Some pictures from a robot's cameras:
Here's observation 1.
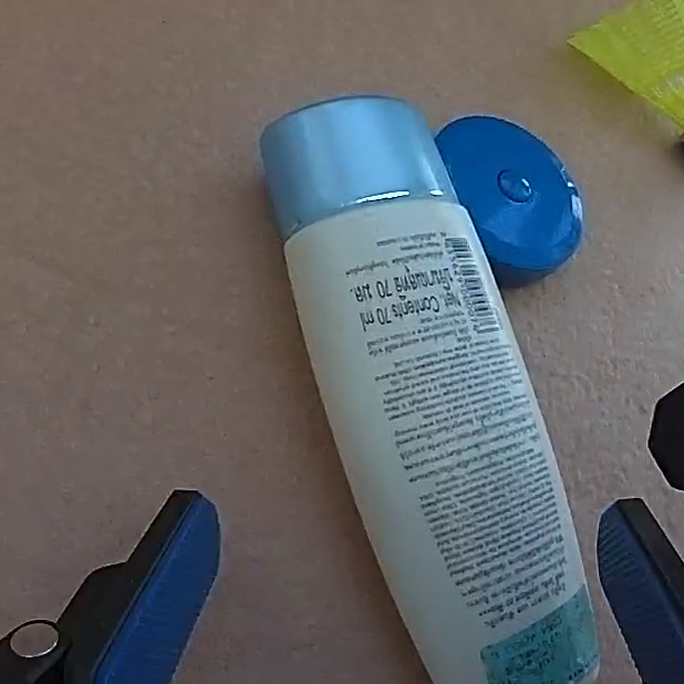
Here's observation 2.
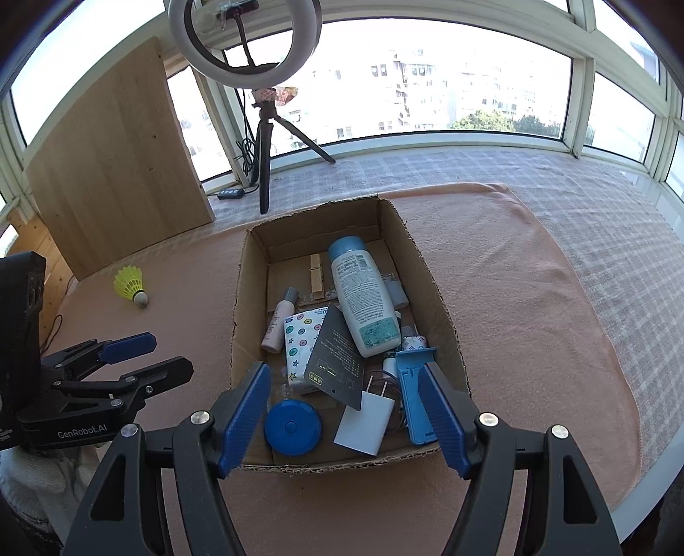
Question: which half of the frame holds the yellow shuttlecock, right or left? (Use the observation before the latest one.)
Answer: right

